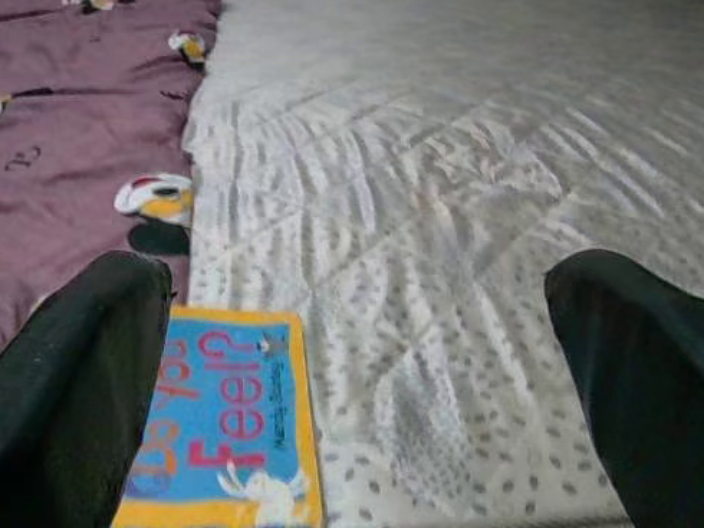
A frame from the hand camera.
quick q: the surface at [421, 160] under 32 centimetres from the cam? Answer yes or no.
No
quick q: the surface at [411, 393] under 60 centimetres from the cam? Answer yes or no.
Yes
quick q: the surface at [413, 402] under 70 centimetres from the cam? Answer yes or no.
Yes
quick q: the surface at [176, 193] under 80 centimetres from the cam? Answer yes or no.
Yes
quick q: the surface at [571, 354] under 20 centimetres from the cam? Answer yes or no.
Yes
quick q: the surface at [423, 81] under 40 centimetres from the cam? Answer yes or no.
No
